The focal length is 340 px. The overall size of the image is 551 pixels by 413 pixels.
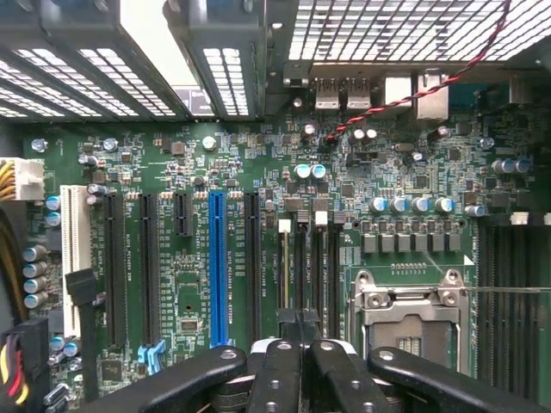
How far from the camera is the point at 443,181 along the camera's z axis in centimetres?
20.8

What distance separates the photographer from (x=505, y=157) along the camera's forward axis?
0.687 feet

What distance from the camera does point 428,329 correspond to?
20.7 cm

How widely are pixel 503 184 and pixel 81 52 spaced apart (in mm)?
232

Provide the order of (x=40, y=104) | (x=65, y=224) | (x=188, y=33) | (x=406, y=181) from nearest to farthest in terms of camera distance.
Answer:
(x=188, y=33), (x=40, y=104), (x=65, y=224), (x=406, y=181)

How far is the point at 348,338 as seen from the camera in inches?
8.13

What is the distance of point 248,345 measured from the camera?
206mm

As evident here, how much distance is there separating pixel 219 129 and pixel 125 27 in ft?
0.351

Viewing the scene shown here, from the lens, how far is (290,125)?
0.204 meters

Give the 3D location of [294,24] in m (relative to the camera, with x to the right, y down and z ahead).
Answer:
(0.008, -0.073, 0.132)

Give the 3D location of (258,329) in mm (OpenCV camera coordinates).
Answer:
(-9, 71, 202)

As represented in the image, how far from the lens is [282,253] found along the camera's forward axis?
201 millimetres

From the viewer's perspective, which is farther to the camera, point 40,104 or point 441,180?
point 441,180

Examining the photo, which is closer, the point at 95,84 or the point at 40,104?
the point at 95,84

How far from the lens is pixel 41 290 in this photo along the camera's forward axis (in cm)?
20.0

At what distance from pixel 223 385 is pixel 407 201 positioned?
15.8 centimetres

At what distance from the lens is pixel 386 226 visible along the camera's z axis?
20.7cm

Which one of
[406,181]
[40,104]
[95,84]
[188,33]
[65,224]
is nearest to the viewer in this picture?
[188,33]

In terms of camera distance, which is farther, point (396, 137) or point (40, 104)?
point (396, 137)

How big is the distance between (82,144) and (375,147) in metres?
0.177

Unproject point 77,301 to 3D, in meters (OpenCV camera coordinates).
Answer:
(-0.106, 0.049, 0.181)

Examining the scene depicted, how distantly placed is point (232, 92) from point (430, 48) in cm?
9.4

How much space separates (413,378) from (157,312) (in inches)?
6.08
